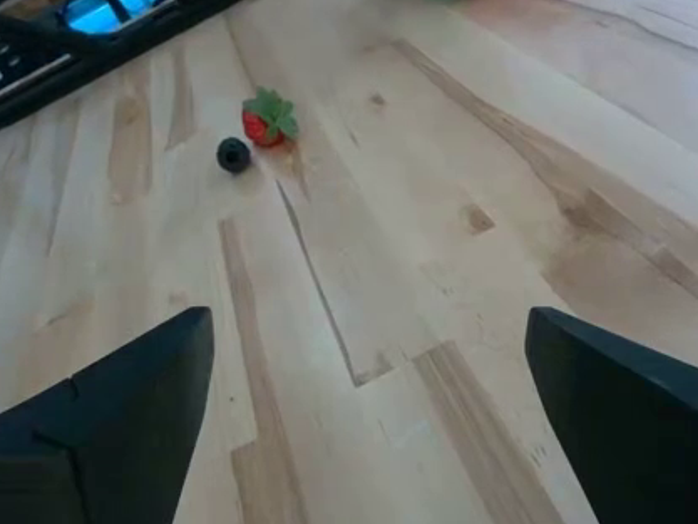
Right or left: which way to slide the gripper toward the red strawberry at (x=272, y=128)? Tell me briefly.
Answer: I'd say left.
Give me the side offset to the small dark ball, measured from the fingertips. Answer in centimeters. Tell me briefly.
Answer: Probably 8.1 cm to the left.
